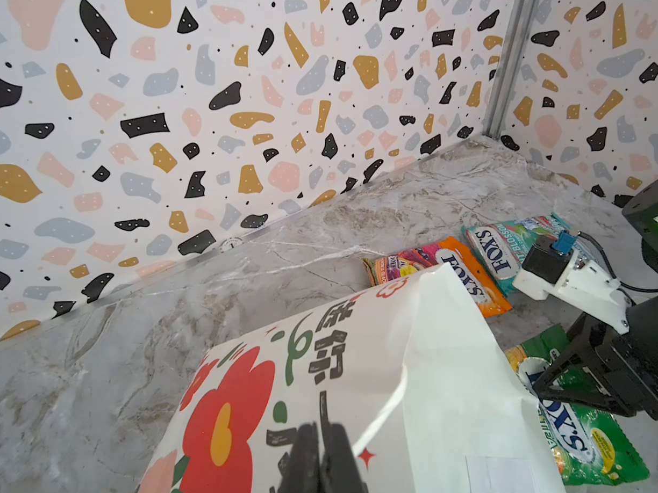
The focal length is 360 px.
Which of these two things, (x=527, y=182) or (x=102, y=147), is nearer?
(x=102, y=147)

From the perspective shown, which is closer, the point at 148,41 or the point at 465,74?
the point at 148,41

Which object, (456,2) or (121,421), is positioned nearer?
(121,421)

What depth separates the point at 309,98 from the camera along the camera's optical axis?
552 millimetres

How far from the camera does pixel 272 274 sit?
1.756ft

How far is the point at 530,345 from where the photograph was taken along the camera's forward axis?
39.9 centimetres

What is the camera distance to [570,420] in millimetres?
347

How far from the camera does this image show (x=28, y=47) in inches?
13.87

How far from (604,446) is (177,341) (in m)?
0.473

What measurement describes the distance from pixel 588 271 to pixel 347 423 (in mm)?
289

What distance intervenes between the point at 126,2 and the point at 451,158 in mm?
584

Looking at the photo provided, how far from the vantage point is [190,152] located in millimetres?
498

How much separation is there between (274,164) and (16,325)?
0.422 m

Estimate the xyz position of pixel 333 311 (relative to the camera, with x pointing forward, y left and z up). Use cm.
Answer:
(18.3, -0.2, -3.1)

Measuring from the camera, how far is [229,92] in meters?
0.482

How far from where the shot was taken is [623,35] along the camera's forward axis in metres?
0.571

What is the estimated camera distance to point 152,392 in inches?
16.51

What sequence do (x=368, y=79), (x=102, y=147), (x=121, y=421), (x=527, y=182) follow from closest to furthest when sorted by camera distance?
1. (x=121, y=421)
2. (x=102, y=147)
3. (x=368, y=79)
4. (x=527, y=182)

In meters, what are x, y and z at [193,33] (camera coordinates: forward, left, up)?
(0.421, 0.161, 0.236)

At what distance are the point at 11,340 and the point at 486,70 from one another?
0.900 meters

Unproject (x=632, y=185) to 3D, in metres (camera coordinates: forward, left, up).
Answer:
(0.634, -0.532, 0.101)

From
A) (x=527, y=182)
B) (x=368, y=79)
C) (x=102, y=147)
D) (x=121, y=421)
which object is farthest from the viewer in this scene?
(x=527, y=182)

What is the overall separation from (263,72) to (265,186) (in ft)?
0.553
